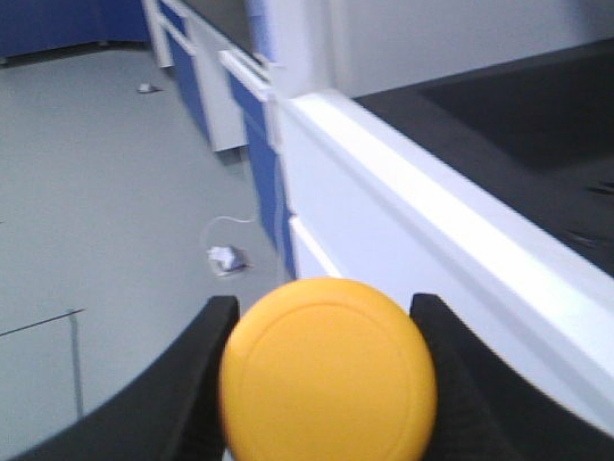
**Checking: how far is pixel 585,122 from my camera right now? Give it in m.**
That's 0.64 m.

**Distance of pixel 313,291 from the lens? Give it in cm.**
I'd say 11 cm.

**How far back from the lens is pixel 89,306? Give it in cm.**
185 cm.

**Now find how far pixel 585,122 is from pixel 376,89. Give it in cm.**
It comes to 27 cm.

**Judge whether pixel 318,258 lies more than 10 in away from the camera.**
yes

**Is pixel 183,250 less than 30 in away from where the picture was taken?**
no

